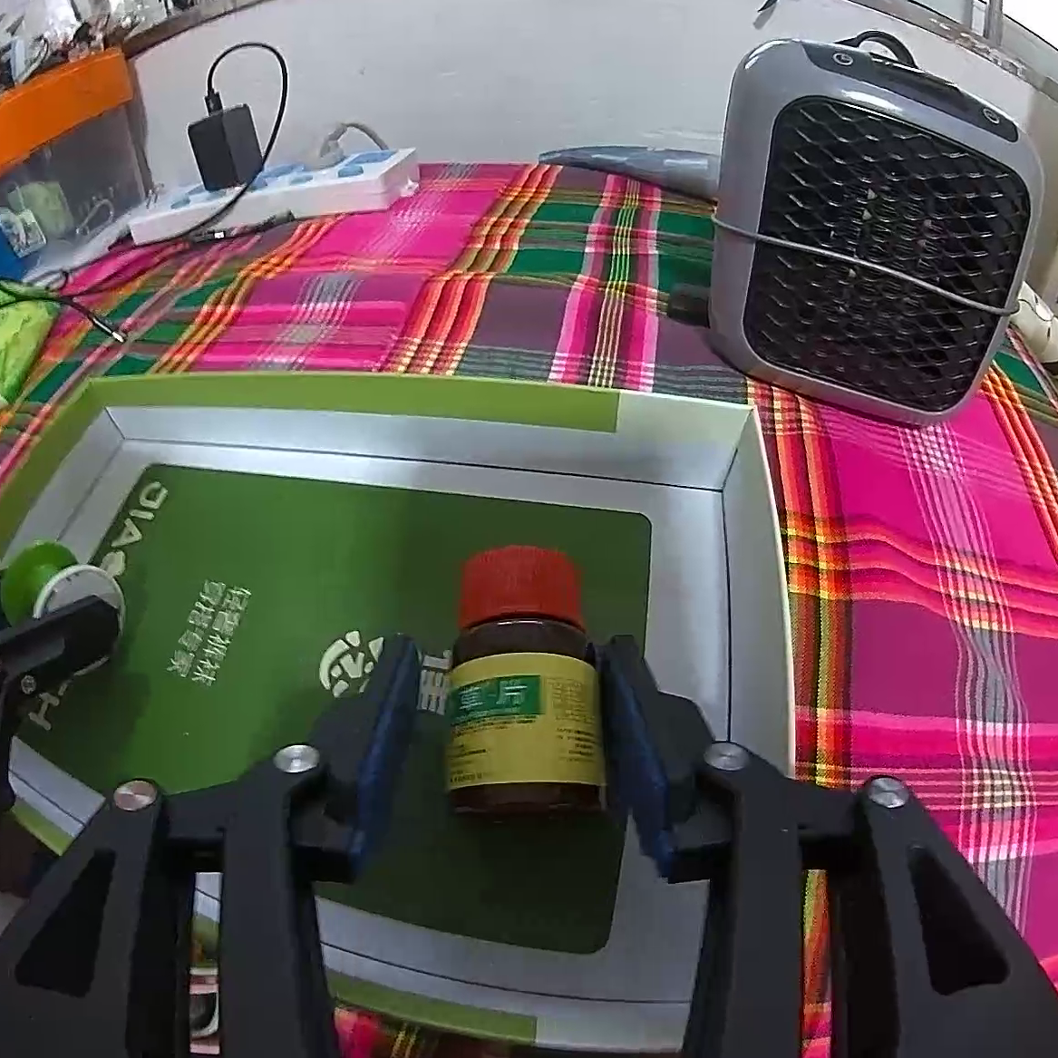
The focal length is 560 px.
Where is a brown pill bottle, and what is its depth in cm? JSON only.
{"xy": [526, 748], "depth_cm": 9.3}
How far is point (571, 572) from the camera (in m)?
0.121
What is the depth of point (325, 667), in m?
0.134
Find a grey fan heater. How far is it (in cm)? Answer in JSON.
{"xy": [878, 199], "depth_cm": 11.9}
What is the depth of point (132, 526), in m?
0.167
